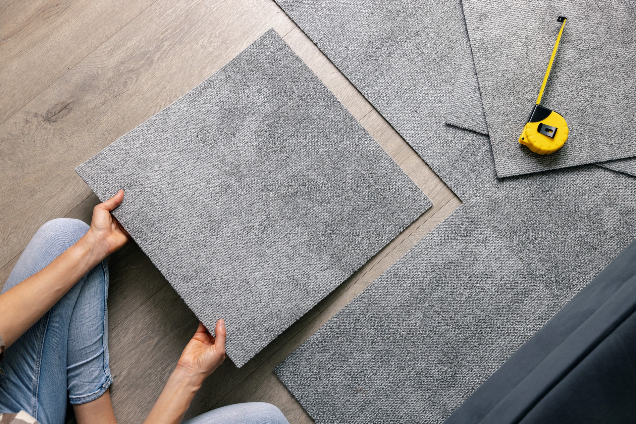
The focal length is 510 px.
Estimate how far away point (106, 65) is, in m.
1.041
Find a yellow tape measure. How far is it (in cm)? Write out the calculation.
Location: (544, 119)
Endpoints: (540, 153), (559, 16)
Apparent size = sqrt((559 - 540)**2 + (153 - 16)**2) = 138 px
True size ~ 27.0 cm
Distance from the camera = focal length * true size / apparent size = 510 * 27.0 / 138 = 99.8 cm
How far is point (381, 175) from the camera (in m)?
1.009
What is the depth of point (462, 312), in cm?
99.2
